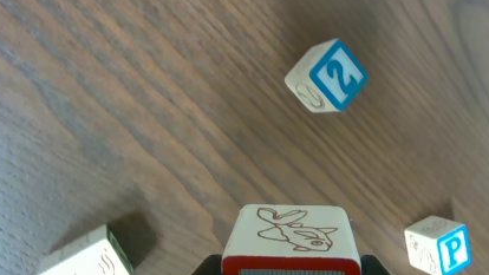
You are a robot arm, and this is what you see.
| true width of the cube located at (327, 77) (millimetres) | 40 |
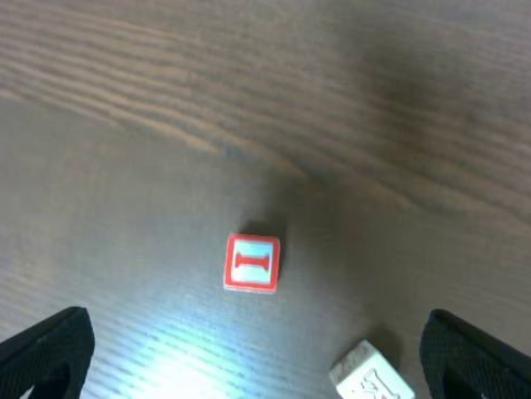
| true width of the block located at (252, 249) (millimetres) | 29 |
